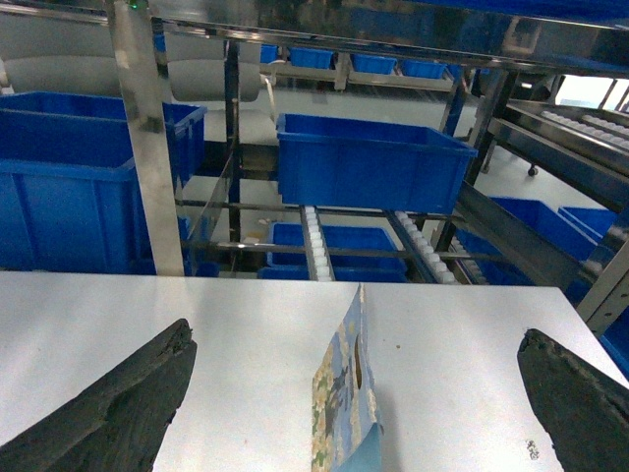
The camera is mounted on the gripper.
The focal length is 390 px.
Prompt: Estimate the real-world distance between the table at pixel (462, 334) and the flower gift bag at pixel (341, 403). (Unit: metres) Answer in a sentence.
Response: It's about 0.243 m.

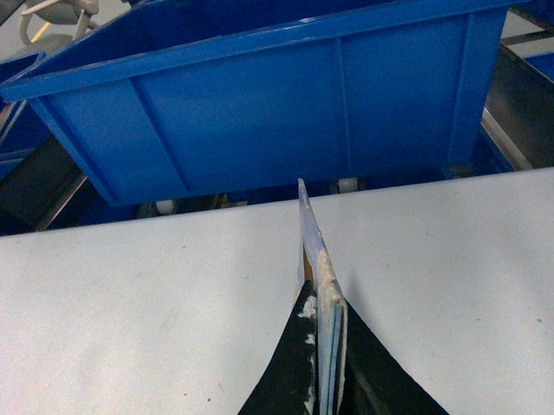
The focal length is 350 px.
Prompt: Estimate the real-world distance between the surface at (56, 373) and the grey table at pixel (155, 294). (Unit: metres) Answer in a sentence.
Response: It's about 0.092 m.

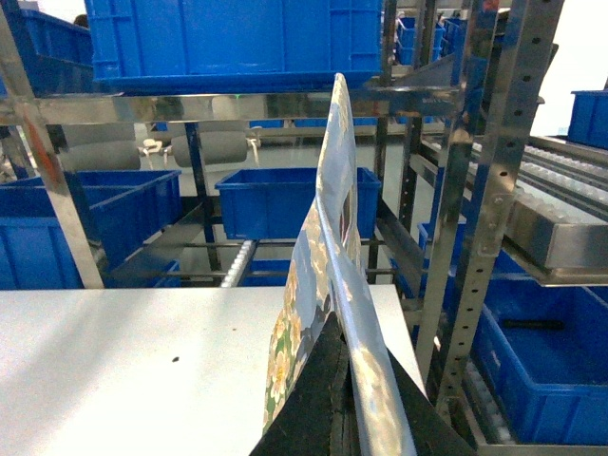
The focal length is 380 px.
Prompt: Estimate the real-world distance between the surface at (581, 321) and the surface at (306, 388). (Unit: metres) Answer in a sentence.
Response: It's about 1.247 m.

